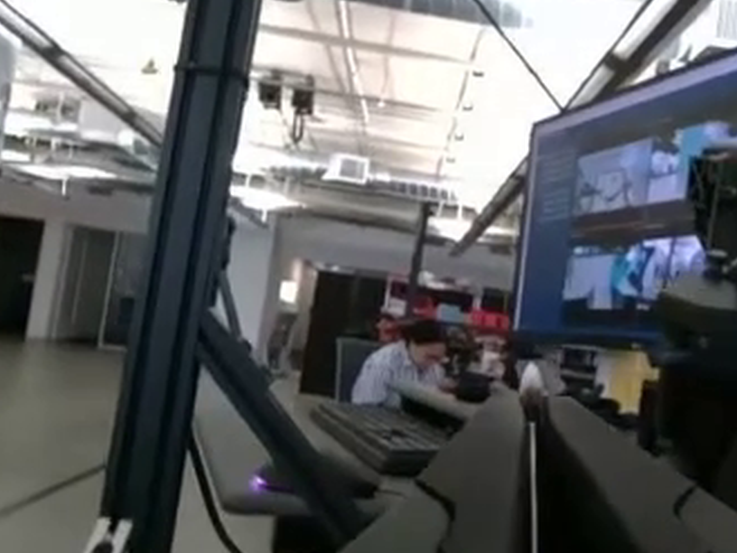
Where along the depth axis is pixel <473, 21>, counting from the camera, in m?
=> 3.498 m
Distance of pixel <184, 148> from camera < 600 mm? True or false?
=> True
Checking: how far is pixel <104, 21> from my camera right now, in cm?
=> 421.5 cm
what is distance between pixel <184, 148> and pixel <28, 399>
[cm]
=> 555.5 cm
